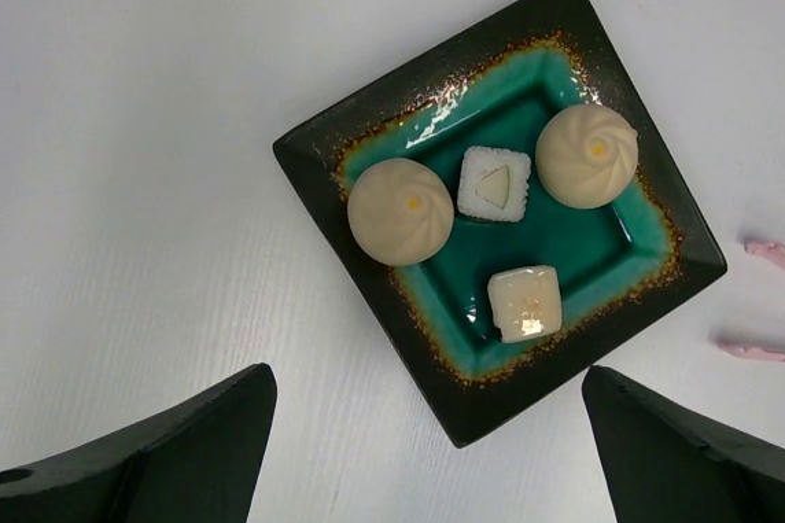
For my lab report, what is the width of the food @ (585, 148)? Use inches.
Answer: ~2.2 in
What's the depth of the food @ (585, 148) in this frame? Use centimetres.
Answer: ~29.3 cm
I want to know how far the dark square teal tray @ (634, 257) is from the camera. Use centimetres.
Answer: ~33.9 cm
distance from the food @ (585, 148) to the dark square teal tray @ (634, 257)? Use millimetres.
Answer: ~84 mm
